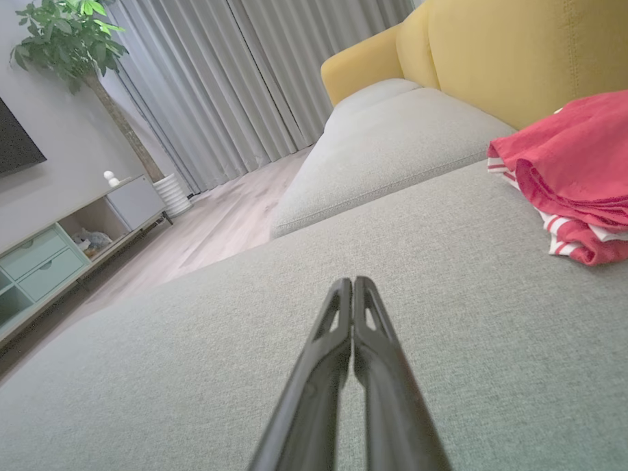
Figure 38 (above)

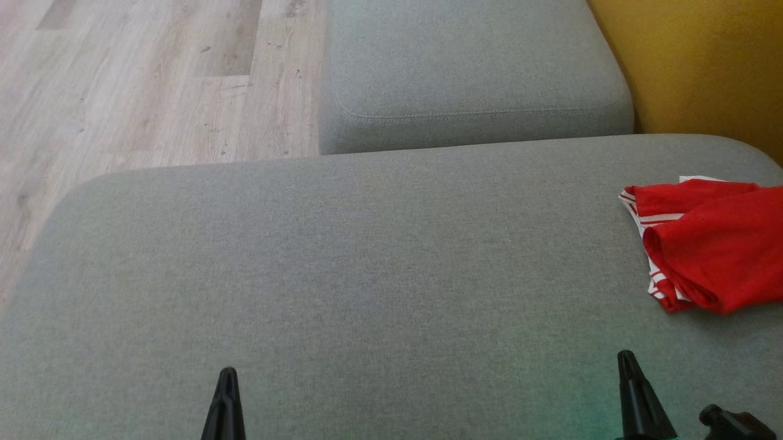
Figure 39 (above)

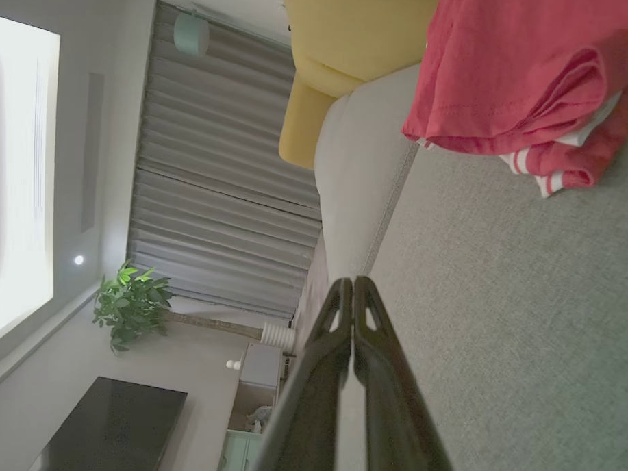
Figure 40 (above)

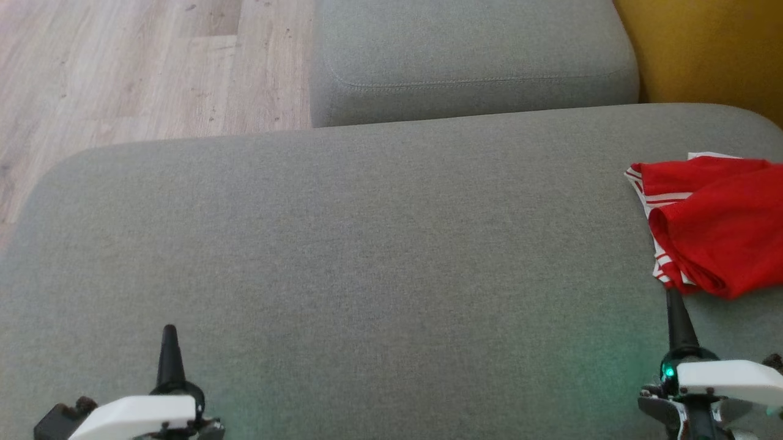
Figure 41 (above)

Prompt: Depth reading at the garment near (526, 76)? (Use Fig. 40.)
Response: Around 0.16 metres.

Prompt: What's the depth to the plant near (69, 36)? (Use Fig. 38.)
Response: I'd estimate 2.78 metres.

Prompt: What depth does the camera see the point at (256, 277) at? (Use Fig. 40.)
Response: Close to 4.10 metres.

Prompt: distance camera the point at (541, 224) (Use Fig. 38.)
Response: 0.25 metres or so.

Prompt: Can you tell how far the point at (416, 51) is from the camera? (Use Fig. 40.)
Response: The camera is 0.70 metres from the point at (416, 51).

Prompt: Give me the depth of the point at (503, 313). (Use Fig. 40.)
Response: Looks like 0.17 metres.

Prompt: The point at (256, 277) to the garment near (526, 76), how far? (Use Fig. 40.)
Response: It comes to 4.06 metres.

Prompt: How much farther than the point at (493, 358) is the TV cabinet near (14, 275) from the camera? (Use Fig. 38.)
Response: Depth difference is 1.71 metres.

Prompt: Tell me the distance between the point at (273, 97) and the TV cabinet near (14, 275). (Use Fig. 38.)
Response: ~2.64 metres

